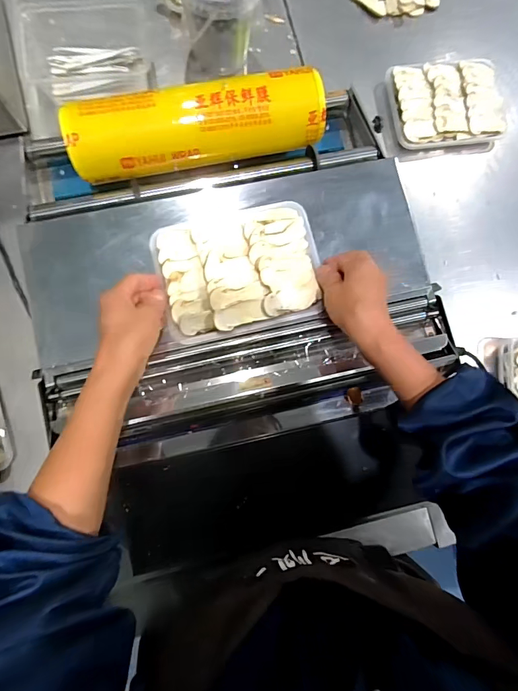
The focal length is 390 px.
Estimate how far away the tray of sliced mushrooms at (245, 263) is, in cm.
43.7
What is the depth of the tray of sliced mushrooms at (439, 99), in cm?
60.7
